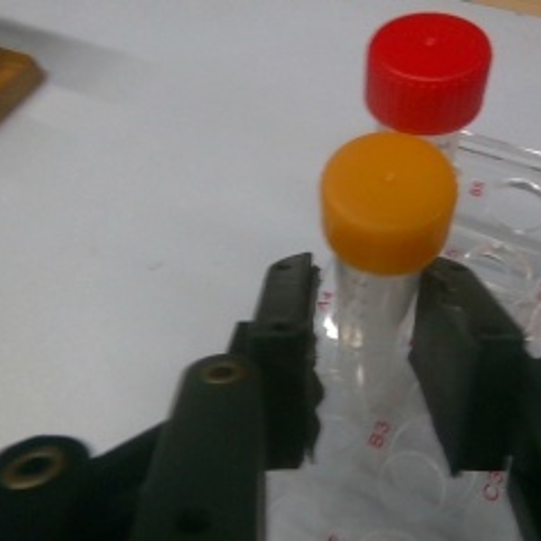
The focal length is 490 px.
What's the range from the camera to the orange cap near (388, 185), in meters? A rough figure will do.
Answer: Looks like 0.06 m.
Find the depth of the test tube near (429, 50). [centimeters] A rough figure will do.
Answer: 8 cm, roughly.
